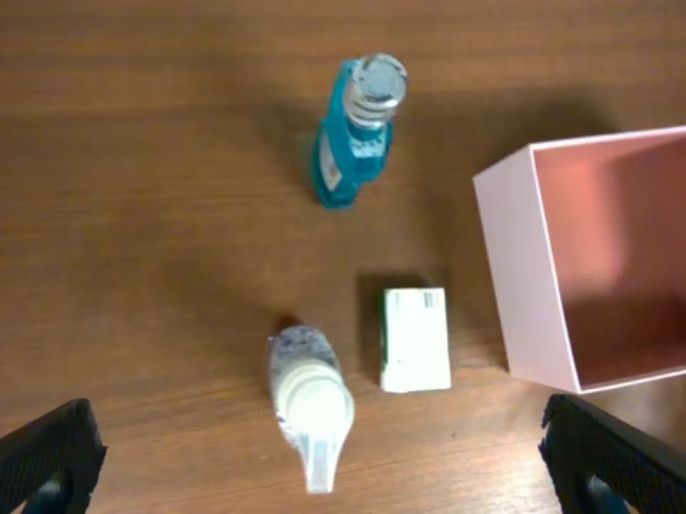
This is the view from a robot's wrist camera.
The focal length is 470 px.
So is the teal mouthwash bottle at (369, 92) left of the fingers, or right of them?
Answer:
right
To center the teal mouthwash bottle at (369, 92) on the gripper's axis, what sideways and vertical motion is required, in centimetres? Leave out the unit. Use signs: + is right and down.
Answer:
2.3, -4.3
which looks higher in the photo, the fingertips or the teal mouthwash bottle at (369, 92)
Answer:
the teal mouthwash bottle at (369, 92)
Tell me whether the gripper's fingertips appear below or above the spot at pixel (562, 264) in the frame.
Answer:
below
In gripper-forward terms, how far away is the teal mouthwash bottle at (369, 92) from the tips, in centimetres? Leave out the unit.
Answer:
19.5
